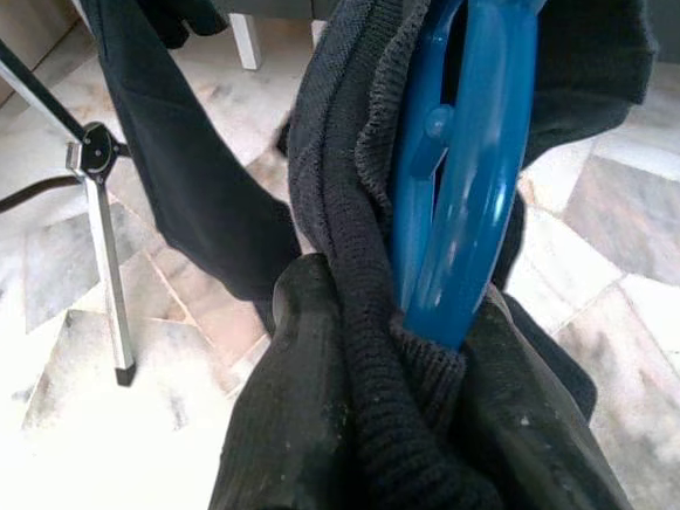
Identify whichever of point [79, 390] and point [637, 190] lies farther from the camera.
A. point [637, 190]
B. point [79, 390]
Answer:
A.
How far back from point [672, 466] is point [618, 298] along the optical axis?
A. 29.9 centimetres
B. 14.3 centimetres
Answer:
B.
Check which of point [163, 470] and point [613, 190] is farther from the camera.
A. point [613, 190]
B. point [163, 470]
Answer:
A.
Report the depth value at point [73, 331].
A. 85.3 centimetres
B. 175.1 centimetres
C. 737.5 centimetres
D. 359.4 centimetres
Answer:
A.
